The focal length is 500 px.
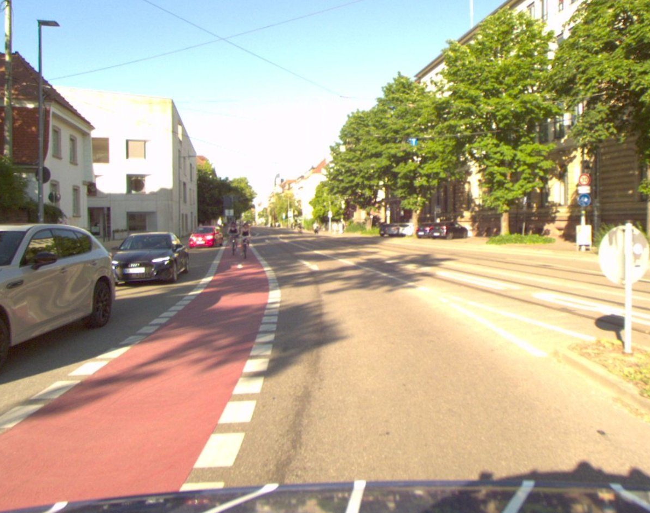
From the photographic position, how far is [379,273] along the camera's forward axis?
52.1ft

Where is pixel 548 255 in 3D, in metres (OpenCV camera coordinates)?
(10.74, -0.05, 22.92)

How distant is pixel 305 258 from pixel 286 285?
880 cm

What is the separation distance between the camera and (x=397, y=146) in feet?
142

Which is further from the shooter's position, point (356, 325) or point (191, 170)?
point (191, 170)

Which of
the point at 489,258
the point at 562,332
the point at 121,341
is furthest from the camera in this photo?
the point at 489,258

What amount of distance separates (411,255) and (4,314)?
1954 centimetres

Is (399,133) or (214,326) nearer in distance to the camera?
(214,326)

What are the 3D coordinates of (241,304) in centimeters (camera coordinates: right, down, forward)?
(-172, 100, 1086)

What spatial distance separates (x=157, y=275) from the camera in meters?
13.6

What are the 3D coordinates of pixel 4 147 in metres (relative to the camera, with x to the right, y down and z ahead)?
(-15.80, -5.48, 25.90)

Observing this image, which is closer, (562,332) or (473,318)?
(562,332)

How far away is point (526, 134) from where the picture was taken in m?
33.1

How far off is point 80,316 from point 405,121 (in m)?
39.6

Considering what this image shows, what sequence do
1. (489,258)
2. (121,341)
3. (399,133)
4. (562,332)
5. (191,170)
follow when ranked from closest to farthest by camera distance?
(562,332), (121,341), (489,258), (399,133), (191,170)

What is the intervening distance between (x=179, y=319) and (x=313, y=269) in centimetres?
856

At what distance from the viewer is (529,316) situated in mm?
8322

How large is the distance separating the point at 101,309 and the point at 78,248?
1033mm

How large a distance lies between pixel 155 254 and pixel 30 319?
25.9 feet

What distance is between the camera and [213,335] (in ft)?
26.1

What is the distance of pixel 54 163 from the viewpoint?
2847 centimetres

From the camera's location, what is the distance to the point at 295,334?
7.76 meters

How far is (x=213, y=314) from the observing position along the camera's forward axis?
32.0ft
